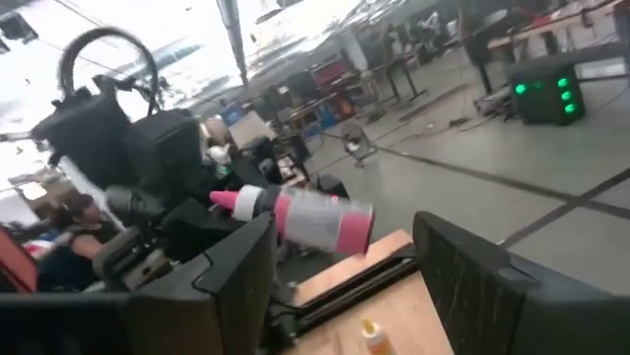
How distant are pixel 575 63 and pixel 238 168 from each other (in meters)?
3.828

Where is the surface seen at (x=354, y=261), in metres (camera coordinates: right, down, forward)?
(0.110, 0.224, 0.839)

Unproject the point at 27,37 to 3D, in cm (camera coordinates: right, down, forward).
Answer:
(-262.8, -127.0, 291.7)

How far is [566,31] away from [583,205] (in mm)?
2172

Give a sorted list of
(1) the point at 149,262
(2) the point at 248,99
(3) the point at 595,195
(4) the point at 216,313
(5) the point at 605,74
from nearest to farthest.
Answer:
(4) the point at 216,313 < (1) the point at 149,262 < (3) the point at 595,195 < (5) the point at 605,74 < (2) the point at 248,99

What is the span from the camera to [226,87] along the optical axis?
490.9cm

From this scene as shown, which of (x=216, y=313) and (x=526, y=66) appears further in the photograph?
(x=526, y=66)

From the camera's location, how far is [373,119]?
567.8cm

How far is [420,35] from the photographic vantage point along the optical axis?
528.0cm

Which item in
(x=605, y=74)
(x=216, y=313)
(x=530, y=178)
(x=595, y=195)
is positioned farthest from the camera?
(x=605, y=74)

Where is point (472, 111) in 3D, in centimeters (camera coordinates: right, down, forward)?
(234.5, -94.1, 465.9)

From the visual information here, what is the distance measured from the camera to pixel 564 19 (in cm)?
306.7

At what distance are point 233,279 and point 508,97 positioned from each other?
495.7cm

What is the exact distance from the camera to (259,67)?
16.565 feet

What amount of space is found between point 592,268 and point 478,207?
1010mm

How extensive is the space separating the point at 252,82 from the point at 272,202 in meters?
5.164

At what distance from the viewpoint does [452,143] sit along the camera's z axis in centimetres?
414.8

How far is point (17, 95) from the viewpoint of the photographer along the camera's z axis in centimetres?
312.1

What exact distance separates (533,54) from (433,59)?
6.223 feet

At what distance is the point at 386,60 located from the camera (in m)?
5.397

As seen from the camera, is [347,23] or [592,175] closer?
[592,175]

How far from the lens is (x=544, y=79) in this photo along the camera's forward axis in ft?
10.453

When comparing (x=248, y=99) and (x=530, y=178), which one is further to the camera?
(x=248, y=99)
